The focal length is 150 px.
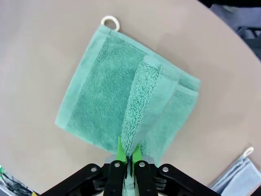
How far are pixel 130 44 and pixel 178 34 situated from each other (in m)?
0.08

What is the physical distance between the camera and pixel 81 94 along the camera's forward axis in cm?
21.2

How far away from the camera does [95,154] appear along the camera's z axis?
26.6 centimetres

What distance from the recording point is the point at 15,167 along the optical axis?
0.990 feet

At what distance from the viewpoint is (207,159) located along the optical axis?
266mm

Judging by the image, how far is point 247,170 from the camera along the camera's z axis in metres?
0.26

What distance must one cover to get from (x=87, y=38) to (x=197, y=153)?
287mm

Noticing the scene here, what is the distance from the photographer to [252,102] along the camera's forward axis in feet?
0.75

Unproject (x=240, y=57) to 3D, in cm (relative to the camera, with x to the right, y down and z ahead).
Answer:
(19.6, -7.7, 20.4)

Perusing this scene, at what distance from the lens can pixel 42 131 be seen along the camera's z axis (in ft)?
0.84

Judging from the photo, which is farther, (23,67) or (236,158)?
(236,158)

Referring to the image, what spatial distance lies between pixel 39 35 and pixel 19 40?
0.173 ft

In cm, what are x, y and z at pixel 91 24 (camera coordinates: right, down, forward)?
(-6.1, -11.5, 19.8)

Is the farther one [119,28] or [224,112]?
[224,112]

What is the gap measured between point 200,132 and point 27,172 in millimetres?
440

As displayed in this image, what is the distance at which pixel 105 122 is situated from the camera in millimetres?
219

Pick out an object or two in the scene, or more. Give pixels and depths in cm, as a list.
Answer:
- green towel (122, 98): 20.8 cm
